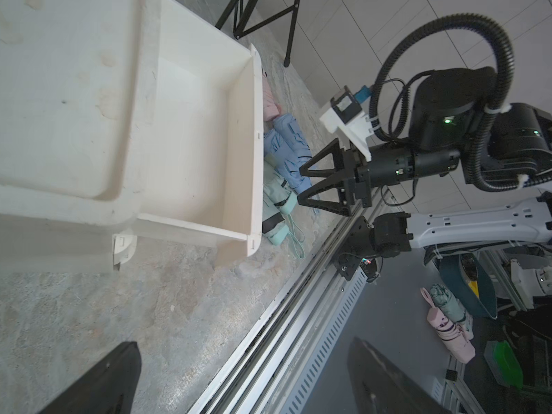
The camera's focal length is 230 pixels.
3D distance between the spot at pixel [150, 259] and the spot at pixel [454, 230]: 0.575 m
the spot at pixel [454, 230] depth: 0.503 m
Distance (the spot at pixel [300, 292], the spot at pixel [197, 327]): 0.241 m
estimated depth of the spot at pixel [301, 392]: 0.445 m
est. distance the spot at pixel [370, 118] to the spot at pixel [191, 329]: 0.410 m
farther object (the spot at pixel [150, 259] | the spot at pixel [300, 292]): The spot at pixel [300, 292]
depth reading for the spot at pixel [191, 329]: 0.363 m
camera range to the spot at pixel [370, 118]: 0.348 m
